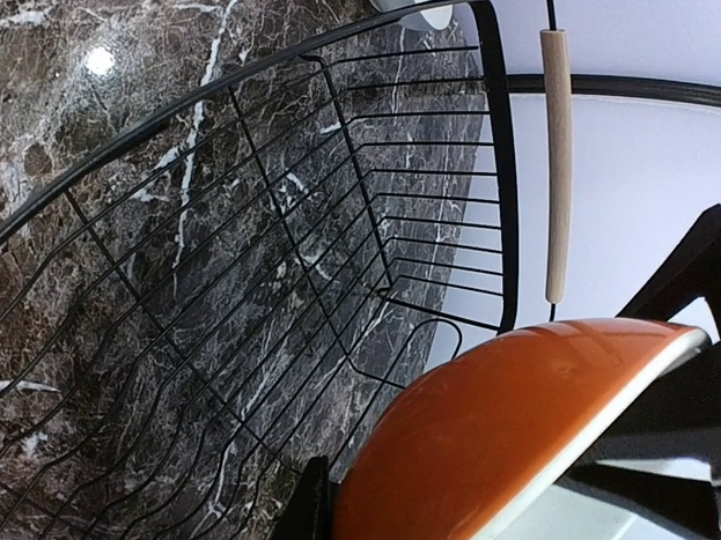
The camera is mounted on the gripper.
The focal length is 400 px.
Q1. Need the closer of the spot at pixel [38, 457] and the spot at pixel [554, 105] to the camera.
A1. the spot at pixel [38, 457]

Q2. What distance is the spot at pixel [218, 195] from the camera at?
A2. approx. 0.253 metres

Q3. depth of the spot at pixel [410, 220]
A3. approx. 0.448 metres

Q4. Which is nearest the camera out of the spot at pixel [531, 87] and the spot at pixel [221, 392]?
A4. the spot at pixel [221, 392]

Q5. What distance separates the spot at pixel [343, 140] from the camera?
A5. approx. 0.358 metres

Q6. Estimate the distance that separates the spot at pixel [38, 457] and the spot at pixel [343, 140].
A6. approx. 0.348 metres

Q7. What is the distance between the spot at pixel [218, 195] and the spot at pixel [531, 87], measured point to point?
A7. approx. 0.691 metres

